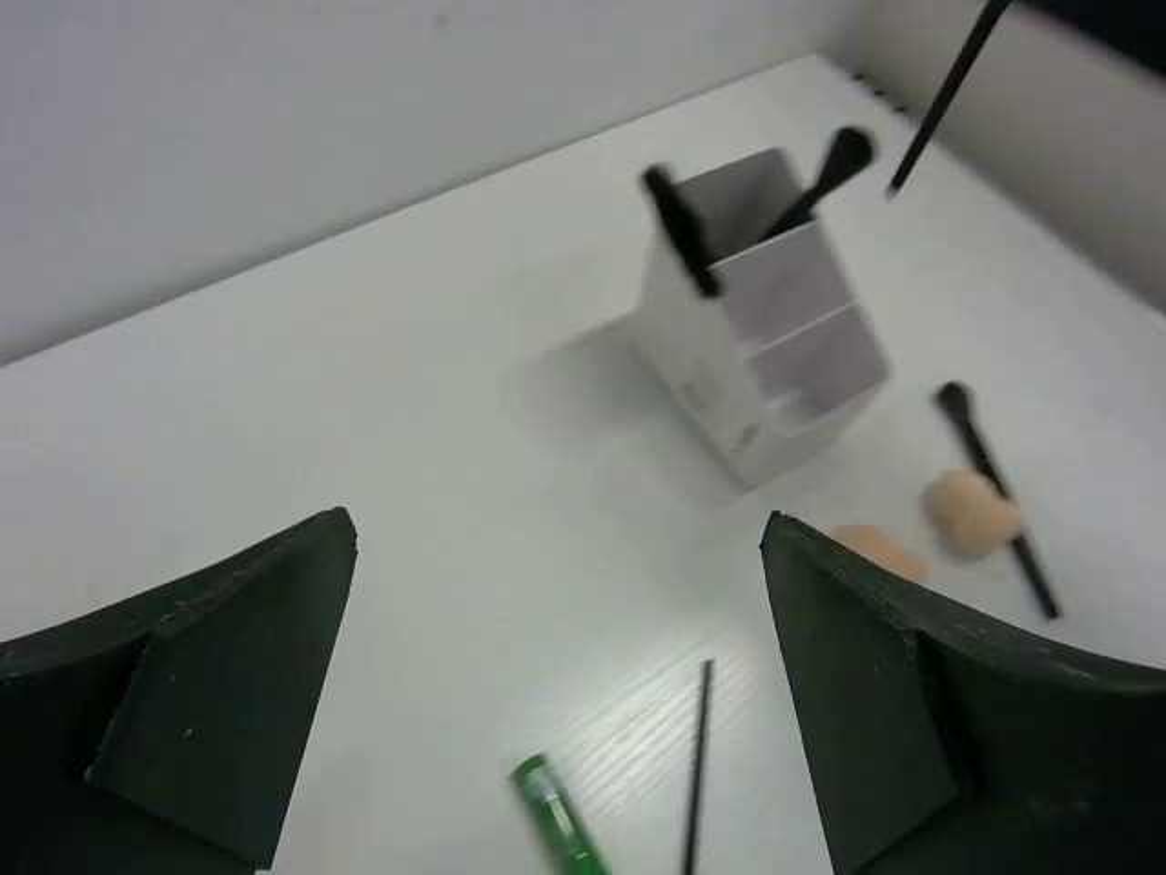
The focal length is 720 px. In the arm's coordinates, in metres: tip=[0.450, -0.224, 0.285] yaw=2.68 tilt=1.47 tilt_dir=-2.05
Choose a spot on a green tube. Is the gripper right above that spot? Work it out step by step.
Green tube: pixel (540, 788)
Where the gripper would land: (531, 759)
Offset right in the image ≈ 0.004 m
Offset up in the image ≈ -0.013 m
Image right, in the arm's axes = (cos(yaw), sin(yaw)) = (cos(2.68), sin(2.68)) = (-0.895, 0.445)
Image up, in the arm's axes = (-sin(yaw), cos(yaw)) = (-0.445, -0.895)
Move = offset right · image right + offset up · image up = 0.004 · (-0.895, 0.445) + (-0.013) · (-0.445, -0.895) = (0.002, 0.013) m
New position = tip + move = (0.450, -0.224) + (0.002, 0.013) = (0.452, -0.211) m
Length of the move = √(0.002² + 0.013²) = 0.013 m
Lined up (within 0.02 m)? 0.013 < 0.02, so yes
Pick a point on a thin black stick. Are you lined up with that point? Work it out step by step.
Thin black stick: pixel (705, 666)
Where the gripper would land: (531, 759)
Offset right in the image ≈ 0.097 m
Offset up in the image ≈ 0.052 m
Image right, in the arm's axes = (cos(yaw), sin(yaw)) = (cos(2.68), sin(2.68)) = (-0.895, 0.445)
Image up, in the arm's axes = (-sin(yaw), cos(yaw)) = (-0.445, -0.895)
Move = offset right · image right + offset up · image up = 0.097 · (-0.895, 0.445) + 0.052 · (-0.445, -0.895) = (-0.110, -0.003) m
New position = tip + move = (0.450, -0.224) + (-0.110, -0.003) = (0.340, -0.227) m
Length of the move = √((-0.110)² + (-0.003)²) = 0.110 m
Lined up (within 0.02 m)? 0.110 ≥ 0.02, so no
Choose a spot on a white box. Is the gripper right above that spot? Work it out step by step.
White box: pixel (771, 363)
Where the gripper would land: (531, 759)
Offset right in the image ≈ 0.135 m
Offset up in the image ≈ 0.210 m
Image right, in the arm's axes = (cos(yaw), sin(yaw)) = (cos(2.68), sin(2.68)) = (-0.895, 0.445)
Image up, in the arm's axes = (-sin(yaw), cos(yaw)) = (-0.445, -0.895)
Move = offset right · image right + offset up · image up = 0.135 · (-0.895, 0.445) + 0.210 · (-0.445, -0.895) = (-0.214, -0.128) m
New position = tip + move = (0.450, -0.224) + (-0.214, -0.128) = (0.236, -0.352) m
Length of the move = √((-0.214)² + (-0.128)²) = 0.249 m
Lined up (within 0.02 m)? 0.249 ≥ 0.02, so no
